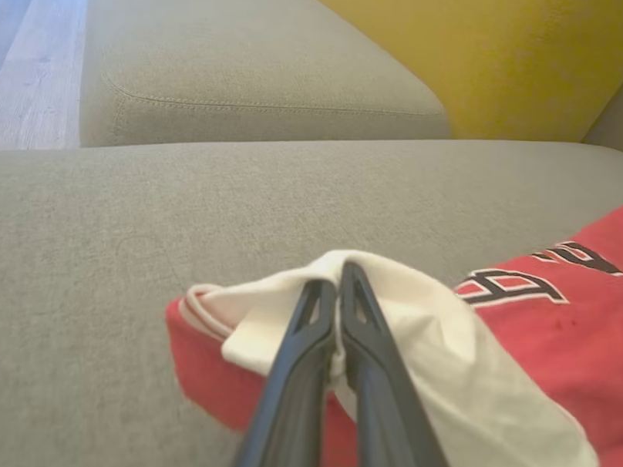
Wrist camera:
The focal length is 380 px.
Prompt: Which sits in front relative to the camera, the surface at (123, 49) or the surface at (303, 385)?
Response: The surface at (303, 385).

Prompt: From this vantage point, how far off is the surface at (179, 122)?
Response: 45.7 centimetres.

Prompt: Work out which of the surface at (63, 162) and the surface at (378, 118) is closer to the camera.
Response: The surface at (63, 162).

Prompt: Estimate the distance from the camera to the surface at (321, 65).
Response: 57.7 centimetres.

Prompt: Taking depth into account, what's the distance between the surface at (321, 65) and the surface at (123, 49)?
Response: 27.0 centimetres.

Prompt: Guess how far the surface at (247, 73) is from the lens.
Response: 50.8 centimetres.

